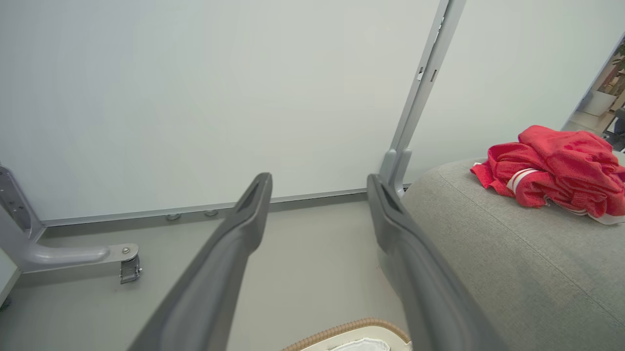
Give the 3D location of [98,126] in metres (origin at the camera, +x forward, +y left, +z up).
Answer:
(0.478, 0.444, 0.127)

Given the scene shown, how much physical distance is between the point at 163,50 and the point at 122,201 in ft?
1.315

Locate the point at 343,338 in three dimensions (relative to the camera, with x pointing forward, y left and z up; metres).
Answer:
(0.383, -0.048, -0.245)

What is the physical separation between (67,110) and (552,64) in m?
1.381

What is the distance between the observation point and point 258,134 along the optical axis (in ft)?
2.013

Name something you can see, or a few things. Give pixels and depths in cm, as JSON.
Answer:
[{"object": "clothing", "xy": [556, 170], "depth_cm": 37.1}]

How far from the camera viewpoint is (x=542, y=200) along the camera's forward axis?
0.398 meters

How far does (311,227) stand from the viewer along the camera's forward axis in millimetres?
725

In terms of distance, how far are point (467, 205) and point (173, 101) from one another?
621 millimetres

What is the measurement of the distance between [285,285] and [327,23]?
592 mm

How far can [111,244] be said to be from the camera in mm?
554

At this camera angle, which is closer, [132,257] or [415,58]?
[132,257]

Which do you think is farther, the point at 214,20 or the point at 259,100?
the point at 259,100

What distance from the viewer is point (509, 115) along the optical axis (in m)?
0.861

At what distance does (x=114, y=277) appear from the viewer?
497 mm

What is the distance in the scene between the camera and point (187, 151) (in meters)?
0.581

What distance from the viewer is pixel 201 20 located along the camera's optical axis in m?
0.428

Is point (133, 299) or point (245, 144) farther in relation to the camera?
point (245, 144)
